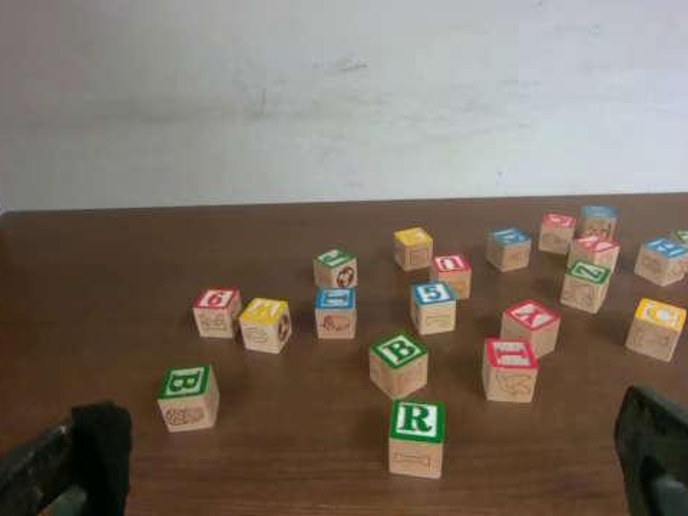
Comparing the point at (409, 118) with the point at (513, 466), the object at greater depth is the point at (409, 118).
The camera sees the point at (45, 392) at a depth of 35 cm.
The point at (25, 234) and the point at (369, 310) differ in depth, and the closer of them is the point at (369, 310).
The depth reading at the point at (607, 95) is 54 cm.
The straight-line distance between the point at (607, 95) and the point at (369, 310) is 39 cm.
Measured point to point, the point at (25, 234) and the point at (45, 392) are 34 cm apart.
